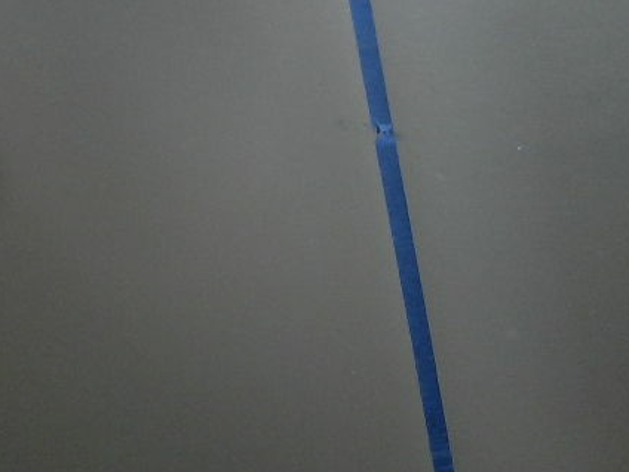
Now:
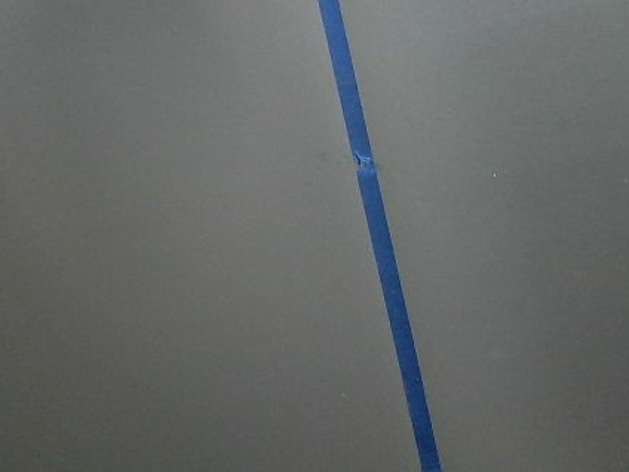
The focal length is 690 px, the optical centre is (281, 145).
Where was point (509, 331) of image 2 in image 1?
[527, 311]
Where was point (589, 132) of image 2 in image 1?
[619, 107]
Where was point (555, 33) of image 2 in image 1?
[589, 1]
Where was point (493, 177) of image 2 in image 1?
[517, 150]
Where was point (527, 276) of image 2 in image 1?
[548, 255]
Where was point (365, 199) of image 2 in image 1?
[383, 170]
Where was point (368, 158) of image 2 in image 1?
[388, 126]
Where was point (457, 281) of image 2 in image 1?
[475, 257]
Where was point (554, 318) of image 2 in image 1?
[573, 298]
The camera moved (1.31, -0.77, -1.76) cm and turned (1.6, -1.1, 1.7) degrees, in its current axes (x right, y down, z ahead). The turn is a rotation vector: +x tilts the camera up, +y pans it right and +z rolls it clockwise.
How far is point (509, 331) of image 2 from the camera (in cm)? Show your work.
In image 1: (527, 311)
Lens distortion: small
With the camera's turn undone = (527, 311) rotated by (-1.6, 1.1, -1.7) degrees = (549, 325)
Disparity in x = 549 - 509 = 40 px
Pixels from centre = 549 - 281 = 268 px
Depth = (focal length * move right - pixels from centre * move ahead) / disparity = (690 * 1.31 - 268 * (-1.76)) / 40 = (903.9 - (-471.68)) / 40 = 1375.58 / 40 = 34.4 cm
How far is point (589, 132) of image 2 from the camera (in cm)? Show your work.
In image 1: (619, 107)
Lens distortion: small
With the camera's turn undone = (619, 107) rotated by (-1.6, 1.1, -1.7) degrees = (634, 116)
Disparity in x = 634 - 589 = 45 px
Pixels from centre = 634 - 281 = 353 px
Depth = (focal length * move right - pixels from centre * move ahead) / disparity = (690 * 1.31 - 353 * (-1.76)) / 45 = (903.9 - (-621.28)) / 45 = 1525.18 / 45 = 33.9 cm
